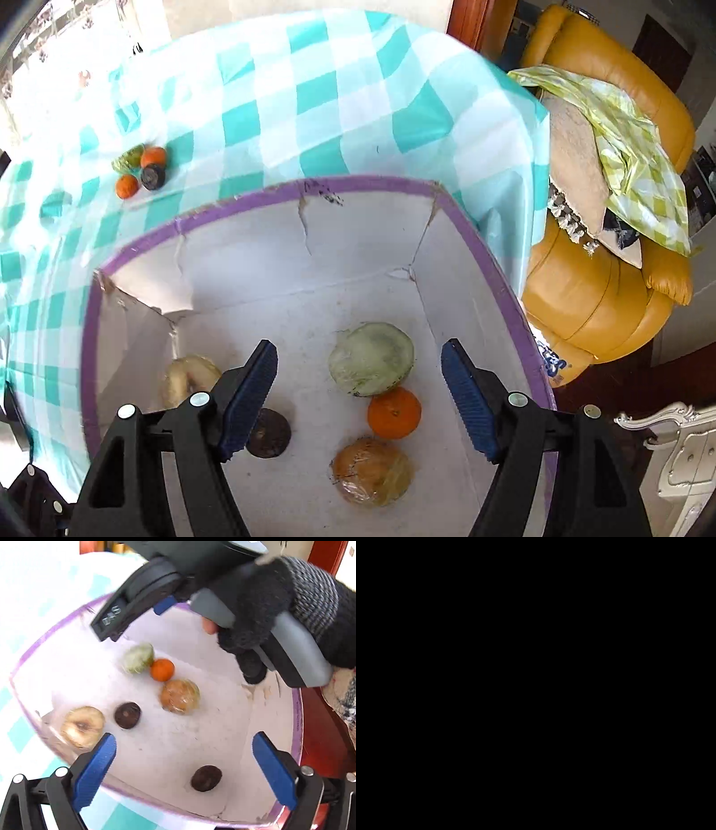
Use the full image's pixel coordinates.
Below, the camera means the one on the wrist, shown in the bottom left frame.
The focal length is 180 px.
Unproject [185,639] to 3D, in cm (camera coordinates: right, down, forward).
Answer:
(1.3, -8.4, 31.4)

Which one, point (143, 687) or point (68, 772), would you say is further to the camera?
point (143, 687)

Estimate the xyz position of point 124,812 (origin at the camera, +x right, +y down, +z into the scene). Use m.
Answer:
(-0.065, 0.149, 0.163)

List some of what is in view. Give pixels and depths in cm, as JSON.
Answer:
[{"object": "green wrapped fruit", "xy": [139, 658], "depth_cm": 27.1}, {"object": "wrapped brownish fruit", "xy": [180, 695], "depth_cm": 25.2}, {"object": "pale apple", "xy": [83, 727], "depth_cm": 19.3}]

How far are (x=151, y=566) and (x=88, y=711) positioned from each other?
19.1 centimetres

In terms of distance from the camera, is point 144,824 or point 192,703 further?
point 192,703

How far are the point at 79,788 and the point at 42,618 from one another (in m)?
0.423

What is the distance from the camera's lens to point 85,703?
24.4 centimetres

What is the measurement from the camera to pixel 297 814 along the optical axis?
0.137ft

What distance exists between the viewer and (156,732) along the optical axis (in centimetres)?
23.5

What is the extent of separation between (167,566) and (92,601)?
20.9 cm

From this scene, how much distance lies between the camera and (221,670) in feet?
1.074

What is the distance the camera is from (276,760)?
0.078m

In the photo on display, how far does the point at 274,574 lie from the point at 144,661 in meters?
0.228

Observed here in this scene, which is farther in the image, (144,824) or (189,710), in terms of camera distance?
(189,710)

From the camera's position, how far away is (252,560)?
65 mm

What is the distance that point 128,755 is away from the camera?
0.688ft

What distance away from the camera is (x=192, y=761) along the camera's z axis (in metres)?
0.216
